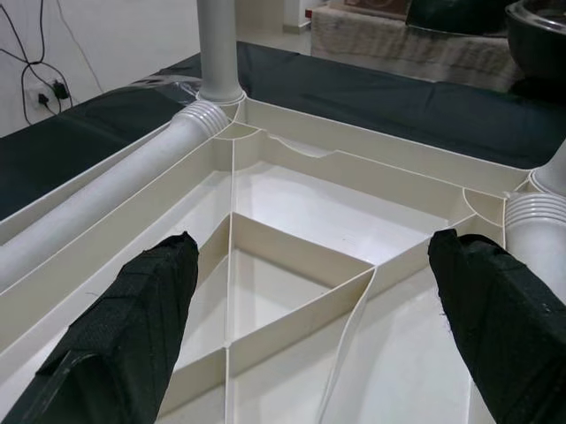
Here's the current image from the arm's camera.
How much distance separates the camera from the spot at pixel (122, 399)? 2.4 in.
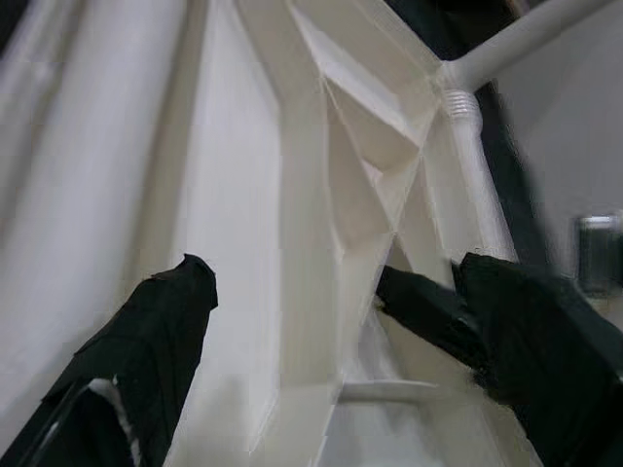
How much distance separates the camera from the spot at pixel (119, 318)? 2.6 in.
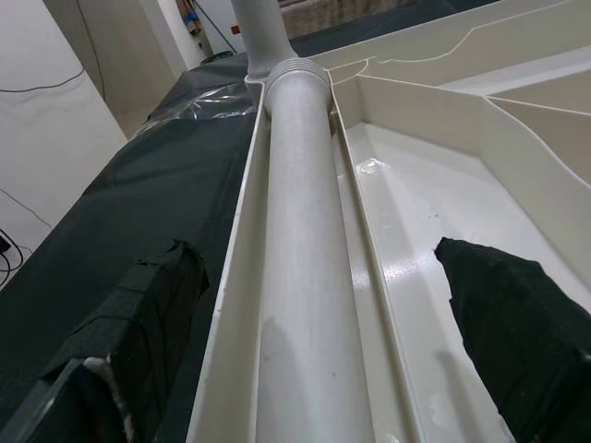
How much distance separates the camera from the spot at pixel (104, 382)? 2.4 in.
